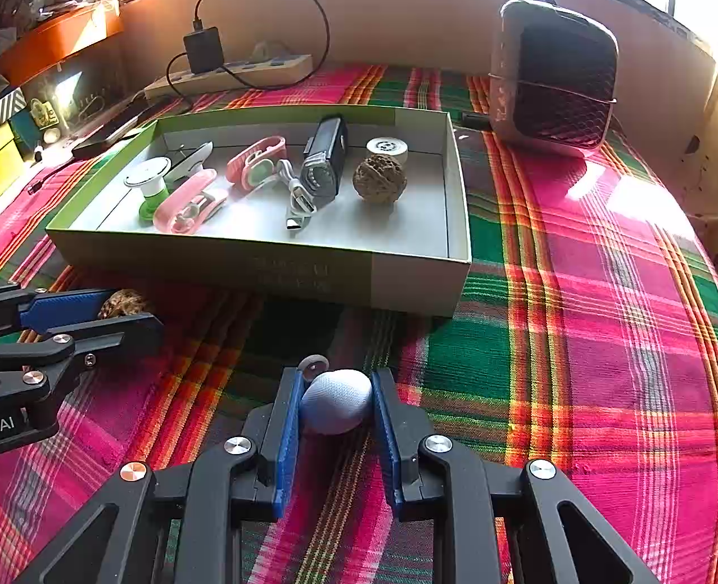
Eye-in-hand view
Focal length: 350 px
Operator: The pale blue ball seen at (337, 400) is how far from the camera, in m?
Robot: 0.103
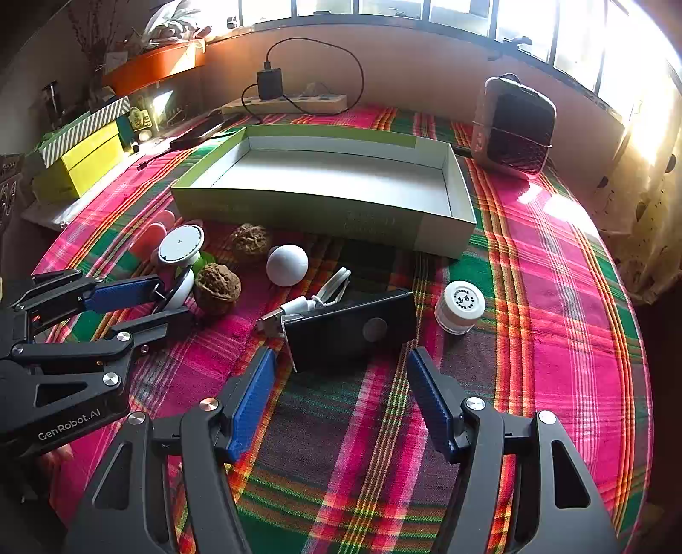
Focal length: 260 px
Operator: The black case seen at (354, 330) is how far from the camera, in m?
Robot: 0.121
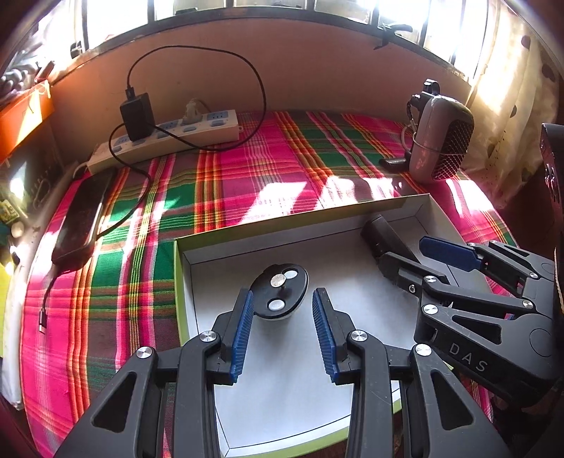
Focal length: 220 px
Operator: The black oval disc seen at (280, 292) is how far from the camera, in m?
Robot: 0.136
